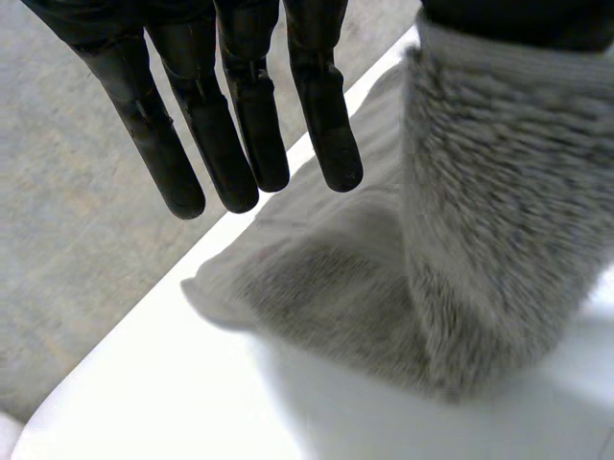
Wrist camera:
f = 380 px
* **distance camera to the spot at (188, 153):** 56.3 cm.
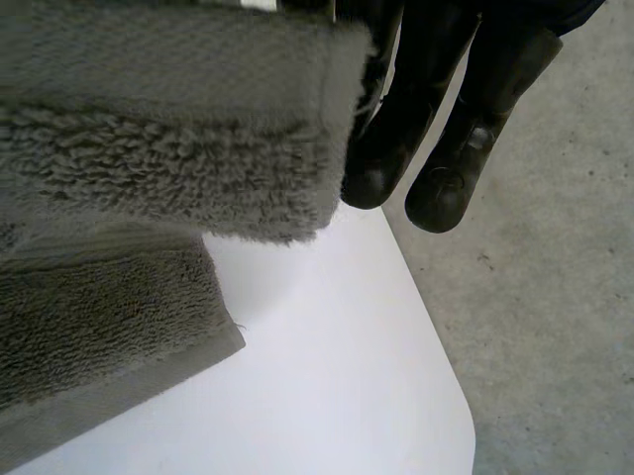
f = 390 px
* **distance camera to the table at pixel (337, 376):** 34.4 cm.
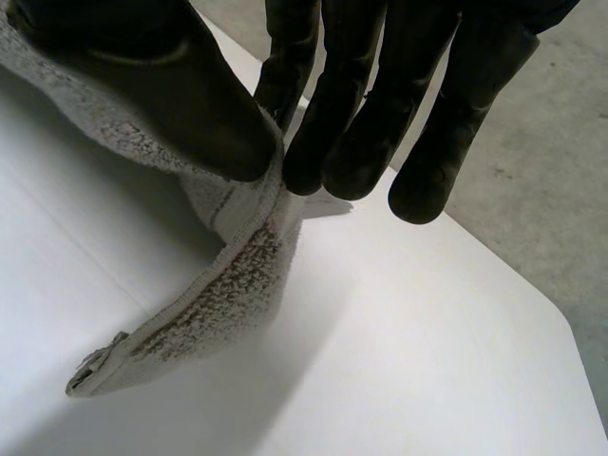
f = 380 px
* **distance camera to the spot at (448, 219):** 63.2 cm.
